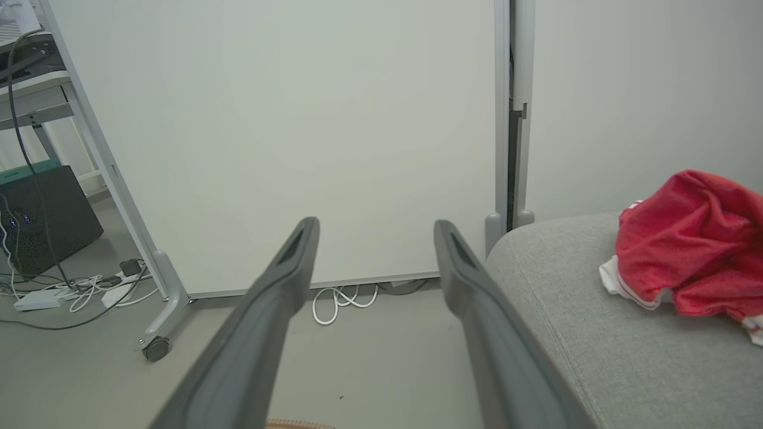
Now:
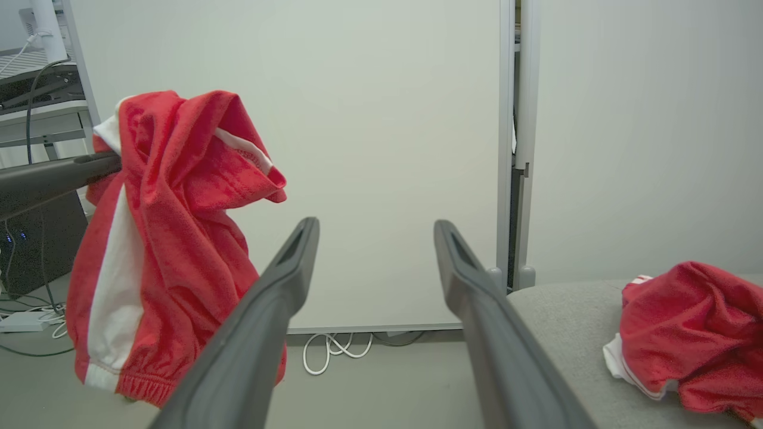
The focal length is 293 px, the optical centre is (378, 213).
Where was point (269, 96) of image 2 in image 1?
[253, 48]
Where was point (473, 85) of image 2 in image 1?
[467, 21]
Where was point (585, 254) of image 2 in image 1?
[584, 194]
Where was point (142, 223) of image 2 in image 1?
moved
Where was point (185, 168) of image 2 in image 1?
moved
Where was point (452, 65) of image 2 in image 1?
out of view
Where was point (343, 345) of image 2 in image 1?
[350, 297]
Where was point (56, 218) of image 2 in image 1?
[56, 200]
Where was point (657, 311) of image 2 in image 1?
[652, 223]
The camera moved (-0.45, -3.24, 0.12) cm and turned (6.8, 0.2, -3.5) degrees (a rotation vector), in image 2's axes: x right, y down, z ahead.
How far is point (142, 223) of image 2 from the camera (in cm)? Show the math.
Same point in image 1: it moved, so can't triangulate
Depth by eye ≈ 15.3 cm
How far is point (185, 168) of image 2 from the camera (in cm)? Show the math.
Same point in image 1: it moved, so can't triangulate
Depth by eye ≈ 15.6 cm
